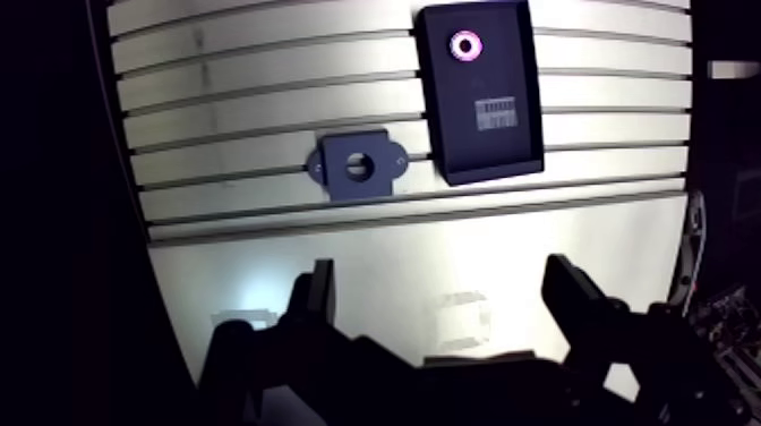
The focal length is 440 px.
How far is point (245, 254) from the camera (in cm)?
54.2
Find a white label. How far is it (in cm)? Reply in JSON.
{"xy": [499, 114], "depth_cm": 49.5}
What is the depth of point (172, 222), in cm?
54.0
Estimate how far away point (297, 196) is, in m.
0.530
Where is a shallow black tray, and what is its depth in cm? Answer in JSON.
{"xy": [478, 158], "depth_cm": 51.3}
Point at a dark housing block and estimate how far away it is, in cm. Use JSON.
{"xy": [361, 168], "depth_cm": 51.9}
